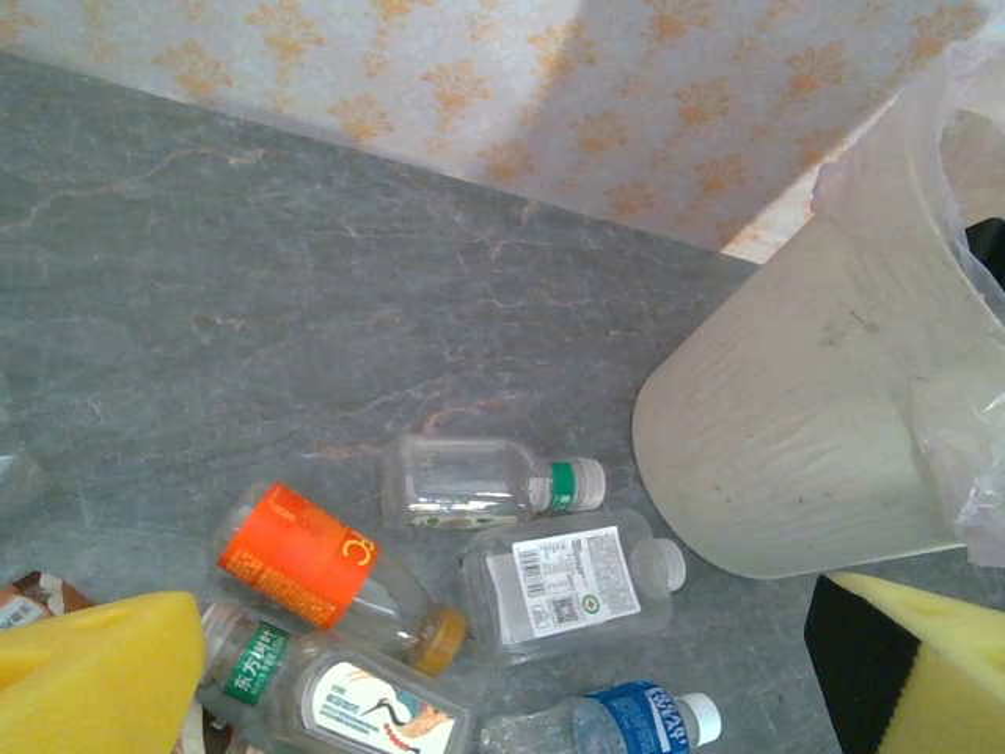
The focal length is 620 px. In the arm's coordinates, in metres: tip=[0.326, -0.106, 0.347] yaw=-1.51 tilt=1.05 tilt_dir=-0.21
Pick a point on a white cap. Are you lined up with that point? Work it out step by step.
White cap: pixel (668, 549)
Where the gripper would land if lowered straight down: (285, 703)
Error right in the picture: about 0.259 m
Error up in the picture: about 0.107 m
Picture right, in the arm's axes = (cos(yaw), sin(yaw)) = (cos(-1.51), sin(-1.51)) = (0.061, -0.998)
Picture up, in the arm's axes = (-sin(yaw), cos(yaw)) = (0.998, 0.061)
Move = error right * picture right + error up * picture up = 0.259 * (0.061, -0.998) + 0.107 * (0.998, 0.061) = (0.123, -0.252) m
Target = tip + move = (0.326, -0.106) + (0.123, -0.252) = (0.449, -0.358) m
Length of the move = sqrt(0.123^2 + (-0.252)^2) = 0.280 m
Lined up (within 0.02 m)? 0.280 >= 0.02, so no
